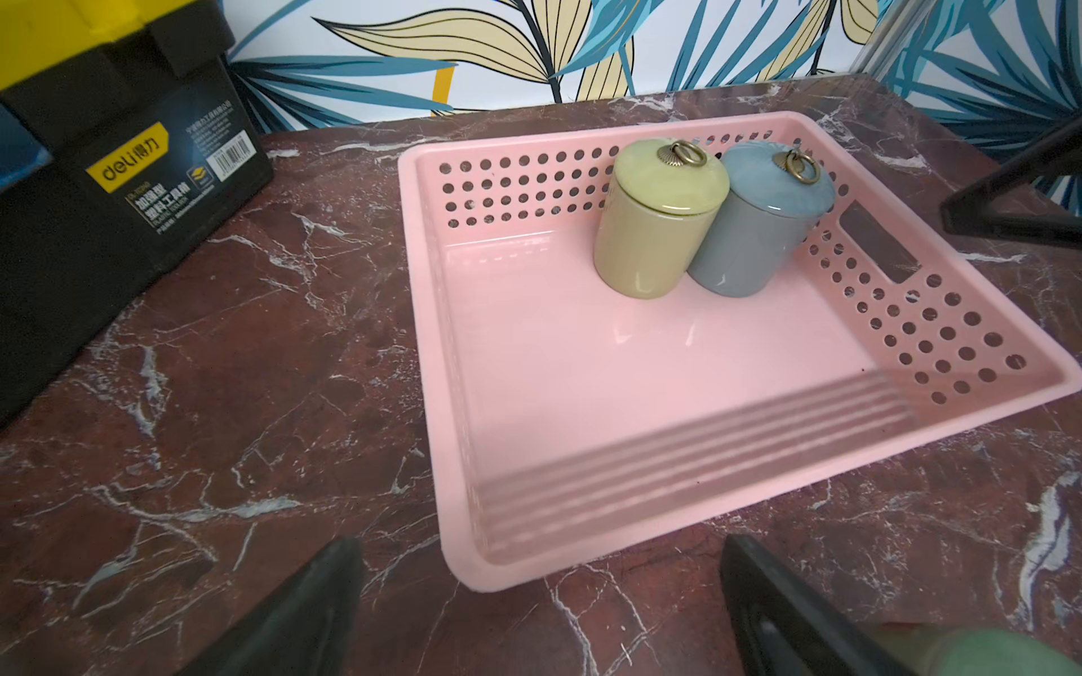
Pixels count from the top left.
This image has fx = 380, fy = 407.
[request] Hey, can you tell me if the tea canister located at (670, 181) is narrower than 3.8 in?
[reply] Yes
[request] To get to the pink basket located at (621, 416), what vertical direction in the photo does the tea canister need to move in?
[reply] down
